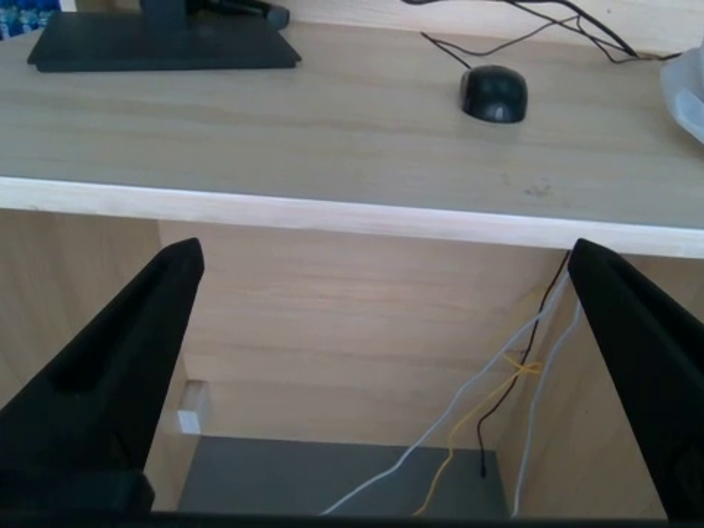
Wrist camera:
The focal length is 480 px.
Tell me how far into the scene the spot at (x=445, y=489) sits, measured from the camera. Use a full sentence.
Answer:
From the lens, the spot at (x=445, y=489) is about 107.1 centimetres away.
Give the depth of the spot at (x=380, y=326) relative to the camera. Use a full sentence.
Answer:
Seen from the camera, the spot at (x=380, y=326) lies at a depth of 92.5 centimetres.
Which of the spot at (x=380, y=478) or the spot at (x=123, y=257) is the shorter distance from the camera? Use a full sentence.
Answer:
Of the spot at (x=380, y=478) and the spot at (x=123, y=257), the camera is closer to the spot at (x=123, y=257).
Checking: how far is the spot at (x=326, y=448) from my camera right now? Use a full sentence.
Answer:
Relative to the camera, the spot at (x=326, y=448) sits at a depth of 112.5 centimetres.
